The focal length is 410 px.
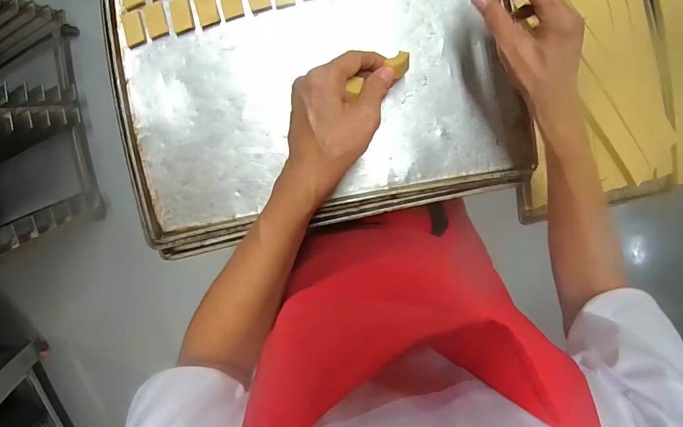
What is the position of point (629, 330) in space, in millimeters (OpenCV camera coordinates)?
(238, 91, 263)

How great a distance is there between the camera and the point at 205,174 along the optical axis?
0.434 m

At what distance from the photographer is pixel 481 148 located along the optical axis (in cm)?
43.7

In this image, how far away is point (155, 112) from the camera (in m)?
0.407

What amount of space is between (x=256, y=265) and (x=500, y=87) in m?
0.327

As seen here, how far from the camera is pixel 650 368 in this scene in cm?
22.0

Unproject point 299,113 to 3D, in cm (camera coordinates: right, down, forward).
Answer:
(-3.5, -8.5, 33.5)

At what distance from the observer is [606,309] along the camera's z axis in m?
0.302

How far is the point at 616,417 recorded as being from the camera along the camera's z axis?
19.8 centimetres

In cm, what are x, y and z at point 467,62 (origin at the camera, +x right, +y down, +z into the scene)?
(14.0, -17.1, 41.8)

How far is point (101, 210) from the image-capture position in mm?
1208

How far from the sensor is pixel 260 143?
436mm

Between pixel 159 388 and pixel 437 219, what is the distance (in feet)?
1.472

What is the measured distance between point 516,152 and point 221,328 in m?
0.369

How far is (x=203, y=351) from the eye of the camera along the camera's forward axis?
346 millimetres
